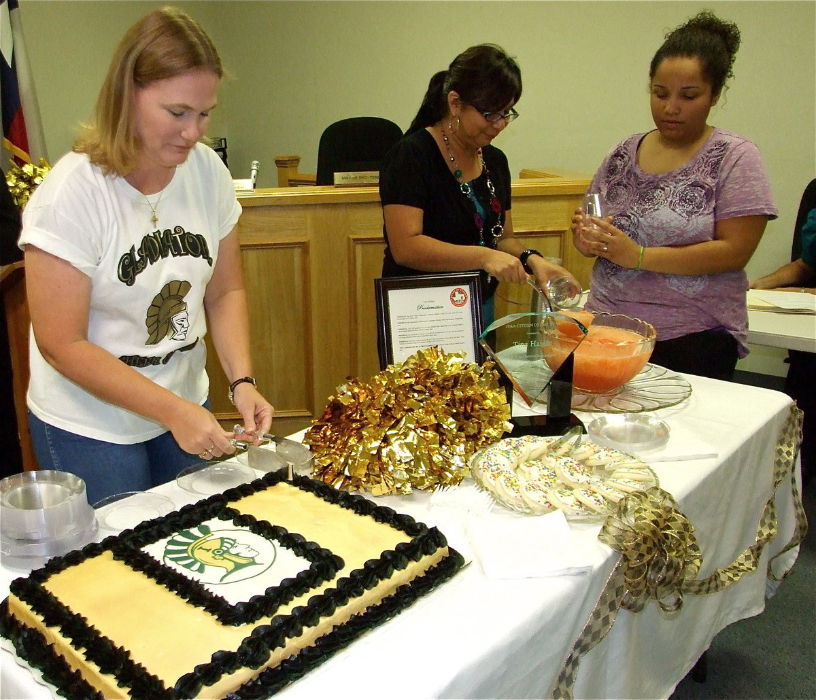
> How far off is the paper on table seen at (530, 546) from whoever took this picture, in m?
Roughly 1.760 meters
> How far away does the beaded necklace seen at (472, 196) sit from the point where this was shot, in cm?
Roughly 292.4 centimeters
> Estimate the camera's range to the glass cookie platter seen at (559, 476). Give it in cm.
Roughly 192.3 centimeters
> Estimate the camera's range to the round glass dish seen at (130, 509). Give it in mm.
Roughly 1866 millimeters
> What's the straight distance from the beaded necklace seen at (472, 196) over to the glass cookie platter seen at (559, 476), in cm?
Roughly 117.7 centimeters
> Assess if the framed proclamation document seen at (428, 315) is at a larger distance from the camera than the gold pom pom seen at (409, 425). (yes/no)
Yes
